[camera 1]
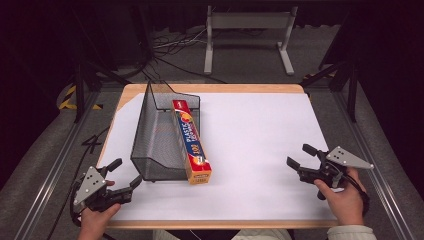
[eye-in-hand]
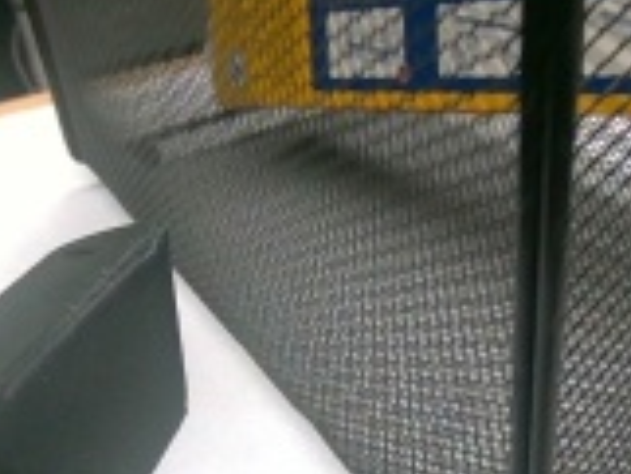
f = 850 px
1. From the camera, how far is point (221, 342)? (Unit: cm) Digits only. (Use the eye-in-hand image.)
28.2
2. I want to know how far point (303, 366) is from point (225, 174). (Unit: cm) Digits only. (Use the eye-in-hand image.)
5.3
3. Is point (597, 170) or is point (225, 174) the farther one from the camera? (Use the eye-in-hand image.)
point (225, 174)
